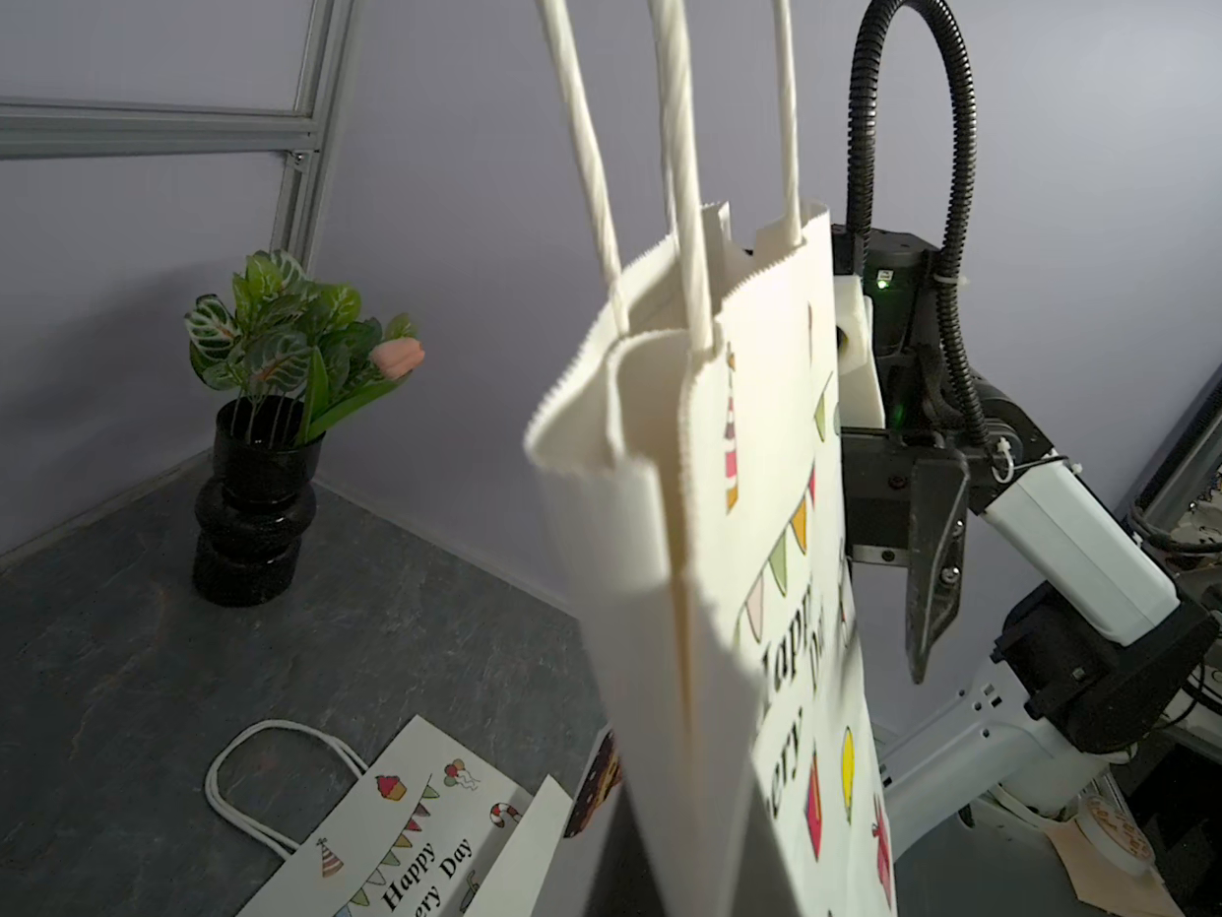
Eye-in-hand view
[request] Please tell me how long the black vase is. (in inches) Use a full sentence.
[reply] The actual length of the black vase is close to 7.9 inches.
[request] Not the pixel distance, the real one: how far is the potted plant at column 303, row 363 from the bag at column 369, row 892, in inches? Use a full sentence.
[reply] Measured in 3D, the distance from the potted plant at column 303, row 363 to the bag at column 369, row 892 is 16.1 inches.
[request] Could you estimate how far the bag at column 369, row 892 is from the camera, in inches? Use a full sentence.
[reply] The bag at column 369, row 892 has a depth from the camera of 19.7 inches.
